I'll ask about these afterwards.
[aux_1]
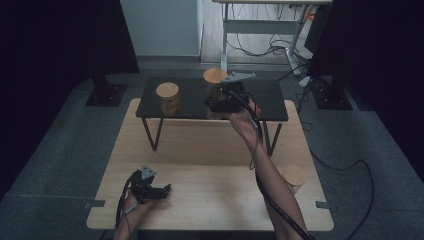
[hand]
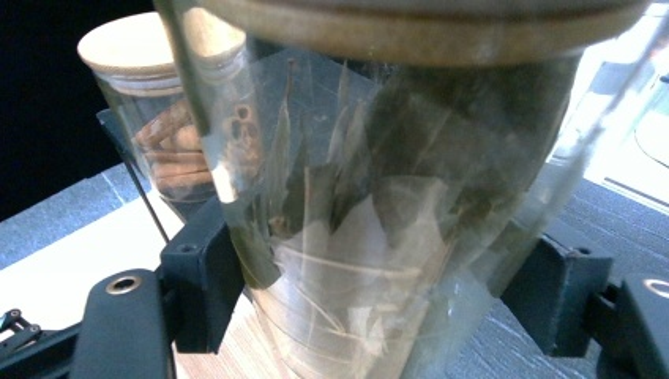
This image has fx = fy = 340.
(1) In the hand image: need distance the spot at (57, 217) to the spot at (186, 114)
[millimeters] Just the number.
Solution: 1349
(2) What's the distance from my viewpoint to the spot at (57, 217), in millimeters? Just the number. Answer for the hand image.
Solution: 1174
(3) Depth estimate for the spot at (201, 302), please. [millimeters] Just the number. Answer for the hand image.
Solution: 69
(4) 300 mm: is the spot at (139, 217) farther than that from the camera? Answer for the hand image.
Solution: Yes.
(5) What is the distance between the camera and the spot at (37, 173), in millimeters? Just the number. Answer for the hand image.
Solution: 1040
